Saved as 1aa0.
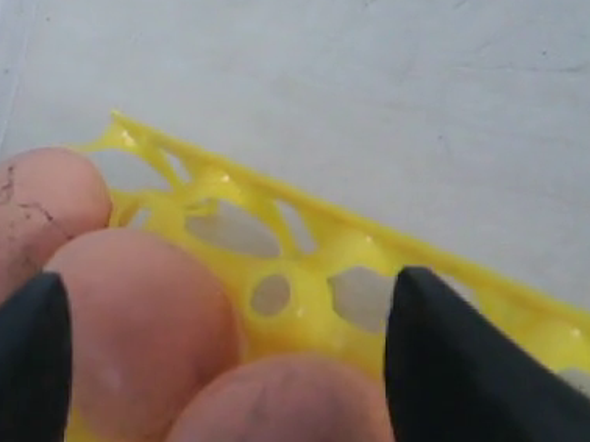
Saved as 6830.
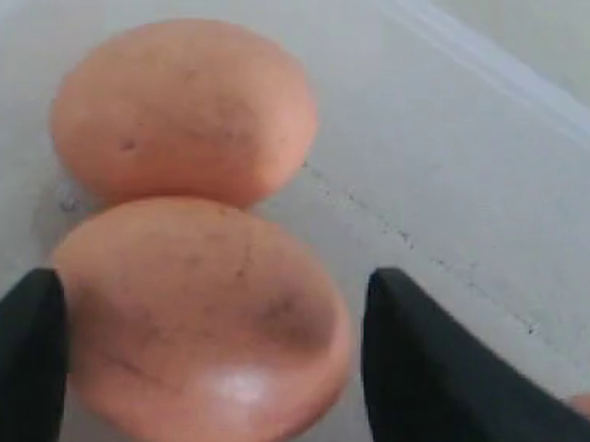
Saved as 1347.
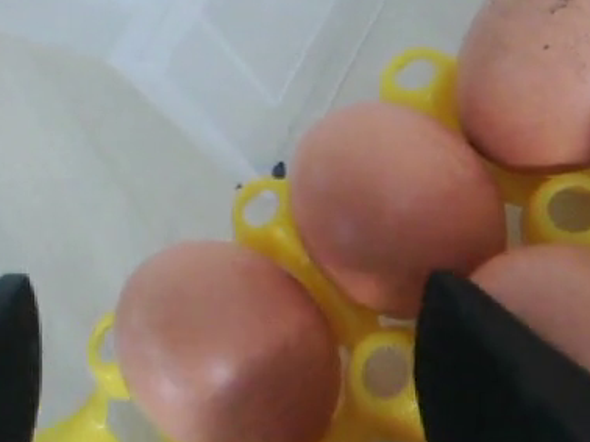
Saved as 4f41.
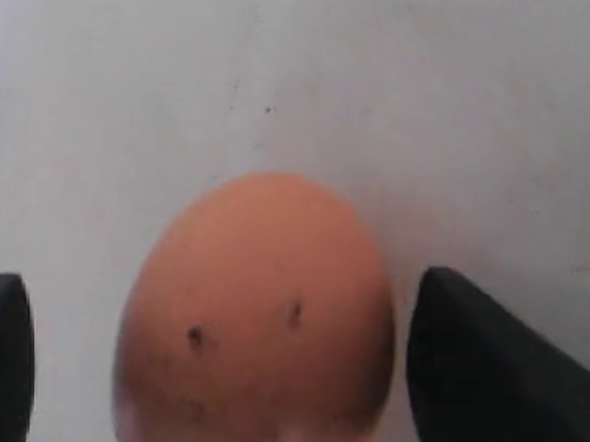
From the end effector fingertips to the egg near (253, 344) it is 2.3 cm.
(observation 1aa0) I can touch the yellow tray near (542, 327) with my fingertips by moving 7.1 cm right, 3.1 cm down and 4.2 cm forward.
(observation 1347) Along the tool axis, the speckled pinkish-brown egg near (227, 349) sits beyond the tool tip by 2.3 cm.
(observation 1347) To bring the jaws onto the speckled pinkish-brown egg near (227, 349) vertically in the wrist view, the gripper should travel 2.2 cm down.
